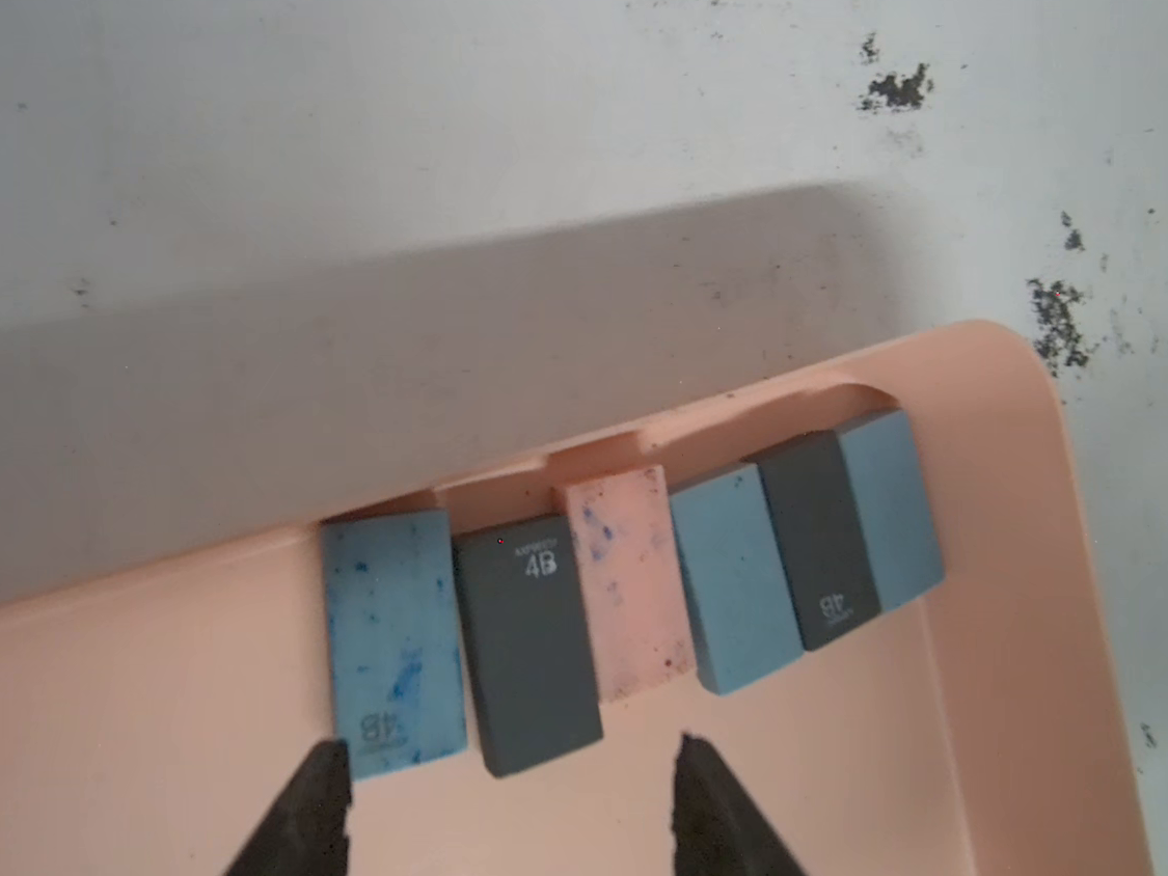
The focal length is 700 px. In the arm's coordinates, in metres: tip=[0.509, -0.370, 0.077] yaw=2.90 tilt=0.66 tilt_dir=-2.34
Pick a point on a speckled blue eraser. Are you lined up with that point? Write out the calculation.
Speckled blue eraser: pixel (390, 592)
Where the gripper would land, going straight down: (427, 679)
Offset right in the picture ≈ -0.007 m
Offset up in the picture ≈ 0.016 m
Picture right, in the arm's axes = (cos(yaw), sin(yaw)) = (cos(2.90), sin(2.90)) = (-0.971, 0.239)
Picture up, in the arm's axes = (-sin(yaw), cos(yaw)) = (-0.239, -0.971)
Move = offset right × picture right + offset up × picture up = -0.007 × (-0.971, 0.239) + 0.016 × (-0.239, -0.971) = (0.003, -0.017) m
New position = tip + move = (0.509, -0.370) + (0.003, -0.017) = (0.512, -0.387) m
Length of the move = √(0.003² + (-0.017)²) = 0.017 m
Lined up (within 0.02 m)? 0.017 < 0.02, so yes
